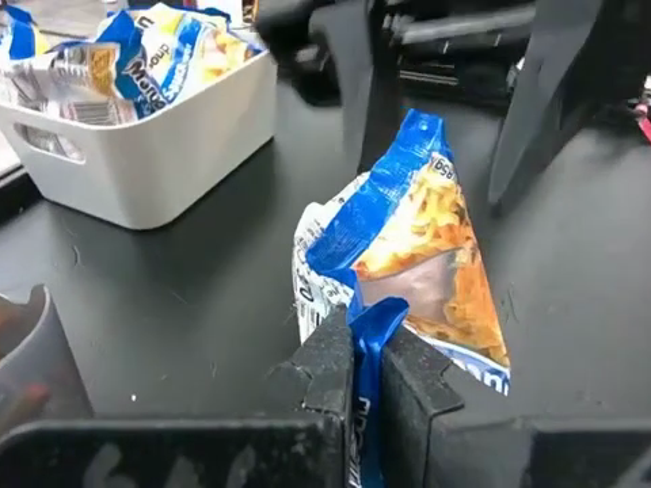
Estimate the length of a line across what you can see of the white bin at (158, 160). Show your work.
Physical size ≈ 19.4 cm
Edge pixels: (20, 159), (273, 135)
Size in the image = √((273 − 20)² + (159 − 135)²) = 254 px
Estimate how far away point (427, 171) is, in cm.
12.8
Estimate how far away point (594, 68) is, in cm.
13.4
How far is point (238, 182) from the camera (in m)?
0.349
